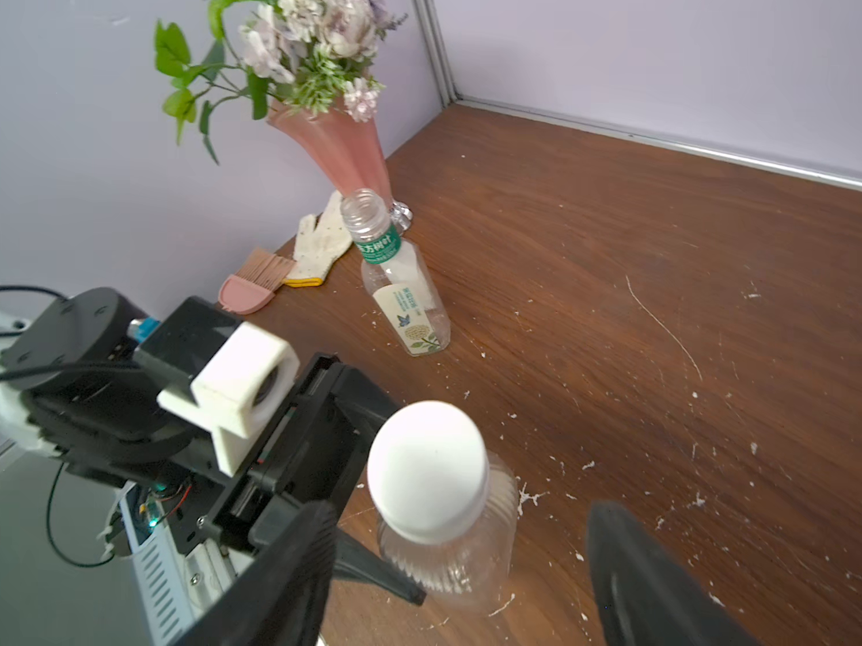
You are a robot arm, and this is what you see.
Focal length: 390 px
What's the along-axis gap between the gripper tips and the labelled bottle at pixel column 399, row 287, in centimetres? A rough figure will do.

Roughly 29 centimetres.

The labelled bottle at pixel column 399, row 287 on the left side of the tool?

Yes.

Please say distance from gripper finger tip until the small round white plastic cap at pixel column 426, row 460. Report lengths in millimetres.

Roughly 28 millimetres.

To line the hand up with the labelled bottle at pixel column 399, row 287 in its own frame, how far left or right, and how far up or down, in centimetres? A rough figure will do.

Left: 5 centimetres, then down: 7 centimetres.

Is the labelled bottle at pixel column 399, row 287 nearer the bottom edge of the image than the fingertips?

No.

